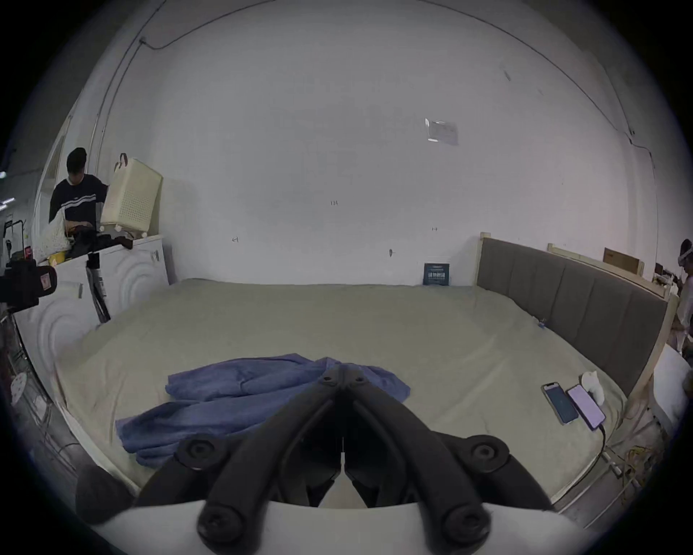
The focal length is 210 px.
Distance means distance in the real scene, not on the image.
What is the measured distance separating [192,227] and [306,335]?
1.21 m

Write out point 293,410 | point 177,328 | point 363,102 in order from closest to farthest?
point 293,410 → point 177,328 → point 363,102

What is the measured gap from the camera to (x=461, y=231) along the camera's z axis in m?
1.14

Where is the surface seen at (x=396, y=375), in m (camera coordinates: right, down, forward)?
(0.124, 0.241, 0.465)

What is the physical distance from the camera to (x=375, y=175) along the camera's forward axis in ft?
3.51

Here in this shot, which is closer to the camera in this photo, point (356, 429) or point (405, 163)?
point (356, 429)

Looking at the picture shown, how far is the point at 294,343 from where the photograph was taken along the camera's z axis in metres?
0.59

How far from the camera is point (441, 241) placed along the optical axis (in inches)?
45.95

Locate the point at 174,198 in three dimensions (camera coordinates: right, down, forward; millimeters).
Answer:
(-1267, -585, 1086)

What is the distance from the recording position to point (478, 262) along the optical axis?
1.13m

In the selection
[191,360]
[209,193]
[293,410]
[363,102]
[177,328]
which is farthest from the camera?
[209,193]

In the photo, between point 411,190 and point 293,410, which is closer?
point 293,410

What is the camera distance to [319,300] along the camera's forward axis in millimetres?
930

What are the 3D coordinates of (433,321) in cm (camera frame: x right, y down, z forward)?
(32.5, 16.3, 71.6)

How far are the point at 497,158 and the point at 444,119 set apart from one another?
1.477 ft

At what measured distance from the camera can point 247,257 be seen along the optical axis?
1204 mm

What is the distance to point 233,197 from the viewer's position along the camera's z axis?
110.0 centimetres

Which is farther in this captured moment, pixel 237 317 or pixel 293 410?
pixel 237 317

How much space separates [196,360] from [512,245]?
1377mm

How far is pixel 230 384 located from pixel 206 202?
1.23 m

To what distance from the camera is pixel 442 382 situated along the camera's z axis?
426 mm

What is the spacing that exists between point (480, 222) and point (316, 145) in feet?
3.69

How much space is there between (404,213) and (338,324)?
0.78 meters
